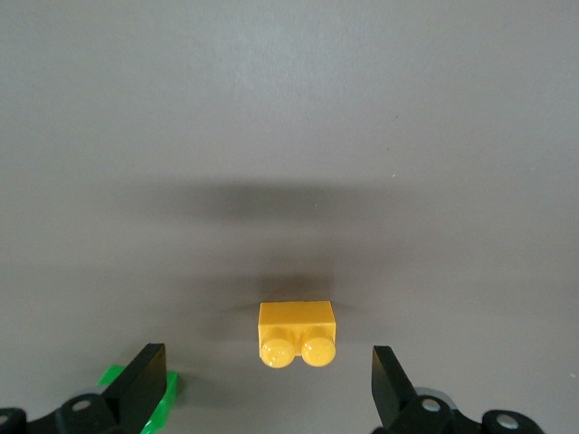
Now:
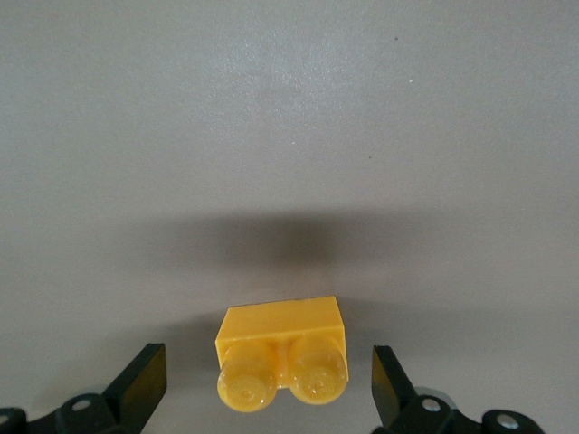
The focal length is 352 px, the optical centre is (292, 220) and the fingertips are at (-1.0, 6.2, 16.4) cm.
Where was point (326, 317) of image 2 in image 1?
[323, 316]
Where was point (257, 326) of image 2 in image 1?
[281, 318]
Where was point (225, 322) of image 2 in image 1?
[261, 312]
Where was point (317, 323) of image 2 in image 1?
[318, 319]
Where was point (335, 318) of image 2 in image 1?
[329, 317]
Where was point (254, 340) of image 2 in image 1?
[280, 327]
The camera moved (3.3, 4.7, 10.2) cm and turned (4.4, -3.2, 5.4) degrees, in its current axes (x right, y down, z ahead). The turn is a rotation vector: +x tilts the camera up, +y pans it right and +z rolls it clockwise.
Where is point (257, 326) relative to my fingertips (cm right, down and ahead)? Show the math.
Same point in image 1: (281, 318)
Lens distortion: small
With the camera's turn undone = (281, 318) rotated by (-4.4, 3.2, -5.4) degrees = (311, 348)
Shift in x = 311 - 257 = 54 px
Pixels from centre = 311 - 292 = 19 px
Depth = (focal length * move right - pixels from centre * move ahead) / shift = (352 * 3.3 - 19 * 10.2) / 54 = (1161.6 - 193.8) / 54 = 967.8 / 54 = 17.9 cm
Right of the camera = (x - centre x) * depth / focal length = (257 - 292) * 17.9 / 352 = -1.8 cm
Down from the camera = (y - centre y) * depth / focal length = (326 - 220) * 17.9 / 352 = 5.4 cm
Offset = (right, down, depth) - fingertips = (-1.8, 5.4, 17.9) - (-1.0, 6.2, 16.4) = (-0.8, -0.8, 1.5) cm
Is that point where the fingertips would close? no
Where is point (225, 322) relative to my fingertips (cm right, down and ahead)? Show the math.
Same point in image 1: (261, 312)
Lens distortion: small
With the camera's turn undone = (261, 312) rotated by (-4.4, 3.2, -5.4) degrees = (290, 343)
Shift in x = 290 - 225 = 65 px
Pixels from centre = 290 - 292 = -2 px
Depth = (focal length * move right - pixels from centre * move ahead) / shift = (352 * 3.3 - (-2) * 10.2) / 65 = (1161.6 - (-20.4)) / 65 = 1182 / 65 = 18.2 cm
Right of the camera = (x - centre x) * depth / focal length = (225 - 292) * 18.2 / 352 = -3.5 cm
Down from the camera = (y - centre y) * depth / focal length = (322 - 220) * 18.2 / 352 = 5.3 cm
Offset = (right, down, depth) - fingertips = (-3.5, 5.3, 18.2) - (-1.0, 6.2, 16.4) = (-2.5, -0.9, 1.8) cm
Is that point where the fingertips would close? no
